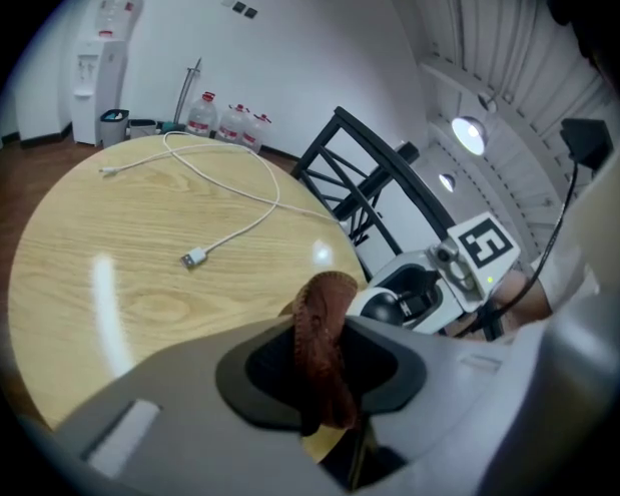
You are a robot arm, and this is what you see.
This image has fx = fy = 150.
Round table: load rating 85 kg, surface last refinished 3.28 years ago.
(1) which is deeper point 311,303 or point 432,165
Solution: point 432,165
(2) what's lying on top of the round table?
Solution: A white USB cable is lying on the round table.
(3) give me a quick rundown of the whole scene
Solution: A gripper is holding a wrinkled brown item over a round light-wood table with a white USB cable on it. Behind the table are a black chair, some large clear bottles with red caps and a white water dispenser against a white wall. A second gripper-like device with a black-and-white marker is at the right, and lamps hang from the ceiling.
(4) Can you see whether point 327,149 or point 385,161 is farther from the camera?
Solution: point 327,149
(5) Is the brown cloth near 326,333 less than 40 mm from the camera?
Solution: no
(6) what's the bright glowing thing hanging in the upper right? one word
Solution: Lamp
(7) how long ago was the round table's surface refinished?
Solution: It was refinished 3.28 years ago.
